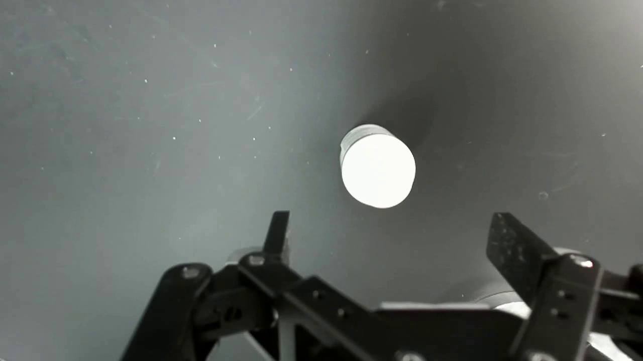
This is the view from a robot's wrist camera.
Q1. Point [131, 209] further away than point [306, 26]? Write 1 for yes and 0 for no.
A1. 1

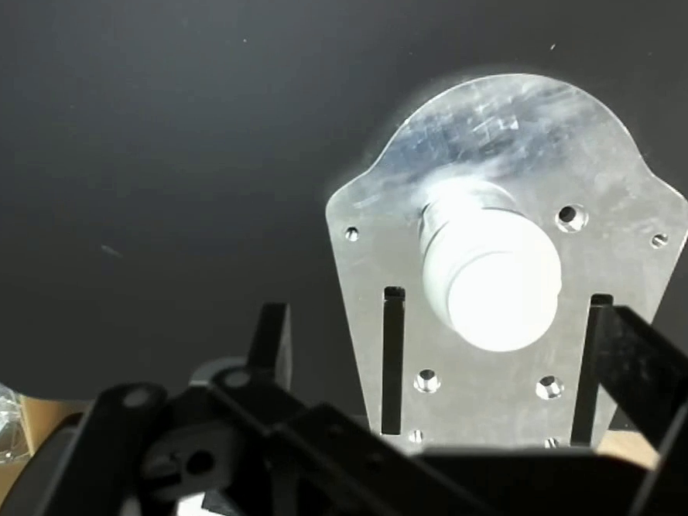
Q2. Point [258, 17] further away than point [75, 258]? Write 1 for yes and 0 for no.
A2. 0

